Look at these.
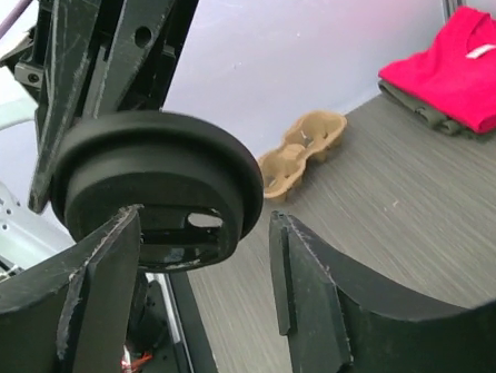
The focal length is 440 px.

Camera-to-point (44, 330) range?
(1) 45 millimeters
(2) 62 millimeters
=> (2) 62 millimeters
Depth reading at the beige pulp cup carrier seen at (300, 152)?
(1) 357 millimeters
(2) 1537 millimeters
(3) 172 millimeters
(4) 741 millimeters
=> (4) 741 millimeters
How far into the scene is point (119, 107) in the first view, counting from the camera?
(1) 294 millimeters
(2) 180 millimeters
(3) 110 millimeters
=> (2) 180 millimeters
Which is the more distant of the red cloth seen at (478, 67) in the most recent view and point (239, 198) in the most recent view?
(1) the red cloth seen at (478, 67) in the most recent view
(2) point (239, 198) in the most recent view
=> (1) the red cloth seen at (478, 67) in the most recent view
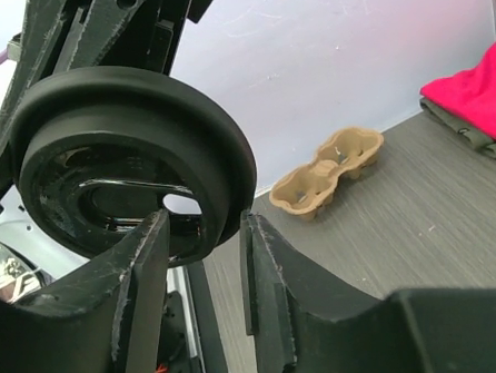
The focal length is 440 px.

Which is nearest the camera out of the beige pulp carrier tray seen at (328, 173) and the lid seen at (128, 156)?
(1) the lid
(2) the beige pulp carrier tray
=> (1) the lid
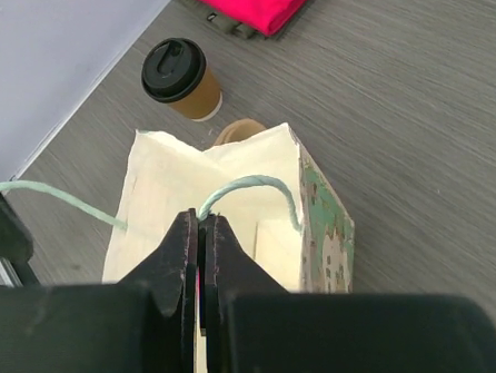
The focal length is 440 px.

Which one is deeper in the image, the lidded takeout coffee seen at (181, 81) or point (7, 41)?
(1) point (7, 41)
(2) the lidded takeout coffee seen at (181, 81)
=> (1) point (7, 41)
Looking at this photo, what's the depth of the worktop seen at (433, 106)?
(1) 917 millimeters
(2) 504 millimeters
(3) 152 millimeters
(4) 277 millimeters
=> (2) 504 millimeters
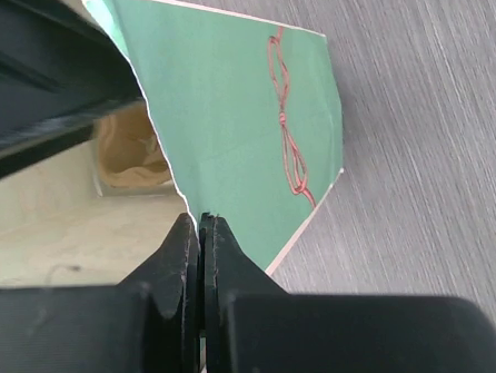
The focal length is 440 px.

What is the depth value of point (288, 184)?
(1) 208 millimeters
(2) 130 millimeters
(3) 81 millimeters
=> (1) 208 millimeters
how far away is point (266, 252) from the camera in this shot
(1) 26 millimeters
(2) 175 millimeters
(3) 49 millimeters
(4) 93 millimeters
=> (2) 175 millimeters
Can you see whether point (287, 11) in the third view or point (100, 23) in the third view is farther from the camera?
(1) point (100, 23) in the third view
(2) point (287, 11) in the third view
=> (1) point (100, 23) in the third view
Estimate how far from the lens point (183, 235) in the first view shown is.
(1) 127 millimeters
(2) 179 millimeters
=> (2) 179 millimeters
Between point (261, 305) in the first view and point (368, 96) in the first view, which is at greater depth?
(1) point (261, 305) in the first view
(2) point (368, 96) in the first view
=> (2) point (368, 96) in the first view
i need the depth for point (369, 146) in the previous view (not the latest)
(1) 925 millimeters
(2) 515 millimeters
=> (2) 515 millimeters
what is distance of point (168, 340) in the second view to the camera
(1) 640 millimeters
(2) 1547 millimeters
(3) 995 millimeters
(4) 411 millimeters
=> (1) 640 millimeters
